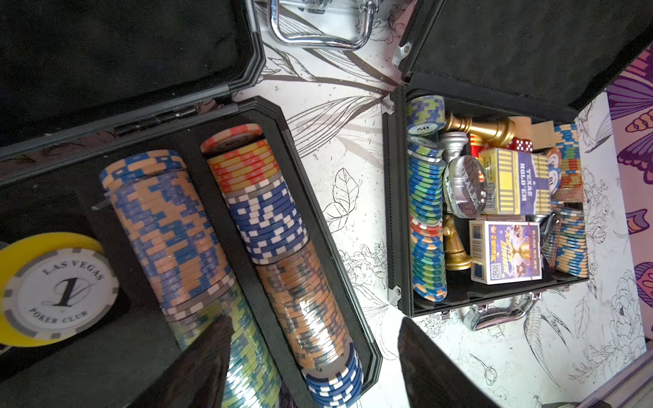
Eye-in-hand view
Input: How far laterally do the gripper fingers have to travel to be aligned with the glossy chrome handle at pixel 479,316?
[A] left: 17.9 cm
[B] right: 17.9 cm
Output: B
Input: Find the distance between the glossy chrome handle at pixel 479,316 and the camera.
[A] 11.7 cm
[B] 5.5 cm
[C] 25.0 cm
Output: C
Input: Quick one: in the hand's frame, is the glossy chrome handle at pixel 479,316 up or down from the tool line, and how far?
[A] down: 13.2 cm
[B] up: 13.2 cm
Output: A
